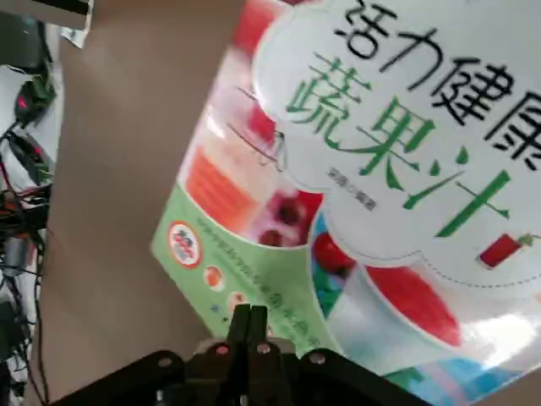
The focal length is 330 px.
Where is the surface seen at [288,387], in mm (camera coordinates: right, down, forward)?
(4, 47, 83)

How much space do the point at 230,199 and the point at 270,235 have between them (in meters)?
0.031

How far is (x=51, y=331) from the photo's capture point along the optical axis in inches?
19.98

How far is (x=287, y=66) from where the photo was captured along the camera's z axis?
14.6cm

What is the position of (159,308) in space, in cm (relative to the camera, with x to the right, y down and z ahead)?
(-11.2, 10.4, 32.6)

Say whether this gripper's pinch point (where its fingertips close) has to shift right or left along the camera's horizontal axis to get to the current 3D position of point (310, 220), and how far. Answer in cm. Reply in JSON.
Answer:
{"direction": "right", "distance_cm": 2.7}

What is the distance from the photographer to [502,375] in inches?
4.78

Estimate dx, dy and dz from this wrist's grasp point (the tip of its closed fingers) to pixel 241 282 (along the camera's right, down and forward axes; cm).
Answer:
(-0.9, -1.0, 3.1)

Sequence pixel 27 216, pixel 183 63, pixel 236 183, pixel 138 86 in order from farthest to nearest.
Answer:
pixel 27 216
pixel 138 86
pixel 183 63
pixel 236 183

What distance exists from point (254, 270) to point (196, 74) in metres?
0.150

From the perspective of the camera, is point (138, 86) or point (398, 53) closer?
point (398, 53)

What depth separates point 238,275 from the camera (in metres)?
0.187

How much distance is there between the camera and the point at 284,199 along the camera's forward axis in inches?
6.24

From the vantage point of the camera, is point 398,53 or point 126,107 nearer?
point 398,53

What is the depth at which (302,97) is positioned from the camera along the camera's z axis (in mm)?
145

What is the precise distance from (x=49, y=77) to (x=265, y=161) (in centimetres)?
35.0

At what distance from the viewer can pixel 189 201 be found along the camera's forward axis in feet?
0.651

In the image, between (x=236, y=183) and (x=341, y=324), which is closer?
(x=341, y=324)

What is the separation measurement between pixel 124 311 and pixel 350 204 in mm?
325

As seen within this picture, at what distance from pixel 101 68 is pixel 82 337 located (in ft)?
1.170

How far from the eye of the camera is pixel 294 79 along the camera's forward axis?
0.145 m

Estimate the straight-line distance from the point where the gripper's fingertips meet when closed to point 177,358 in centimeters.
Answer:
5.4

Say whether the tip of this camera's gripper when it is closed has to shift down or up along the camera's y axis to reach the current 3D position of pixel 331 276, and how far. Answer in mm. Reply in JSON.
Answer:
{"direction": "up", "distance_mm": 22}

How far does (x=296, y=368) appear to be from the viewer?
10.5 centimetres

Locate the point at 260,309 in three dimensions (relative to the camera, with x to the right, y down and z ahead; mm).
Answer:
(-5, 46, 142)

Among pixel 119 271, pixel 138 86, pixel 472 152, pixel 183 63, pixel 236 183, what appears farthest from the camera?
pixel 119 271

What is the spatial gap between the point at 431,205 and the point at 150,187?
242 millimetres
